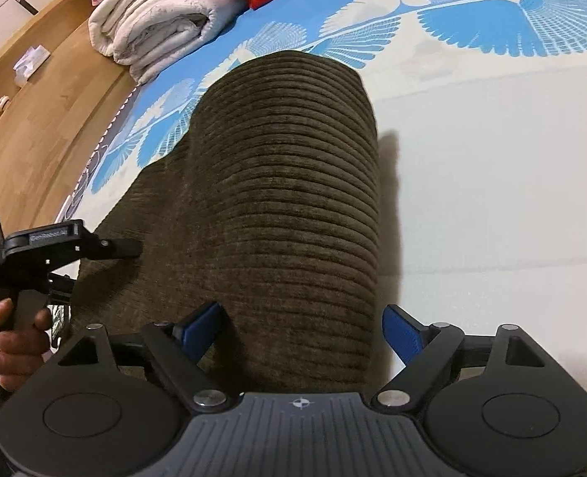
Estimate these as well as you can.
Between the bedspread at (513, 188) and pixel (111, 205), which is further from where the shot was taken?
Pixel (111, 205), it's more distant.
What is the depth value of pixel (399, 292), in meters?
It's roughly 0.176 m from the lens.
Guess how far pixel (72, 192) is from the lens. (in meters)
0.887 m.
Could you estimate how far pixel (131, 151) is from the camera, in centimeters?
Its depth is about 64.8 cm.
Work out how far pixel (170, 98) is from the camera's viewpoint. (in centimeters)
I'd estimate 66.2 cm.
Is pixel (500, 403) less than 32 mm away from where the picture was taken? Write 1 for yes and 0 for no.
0
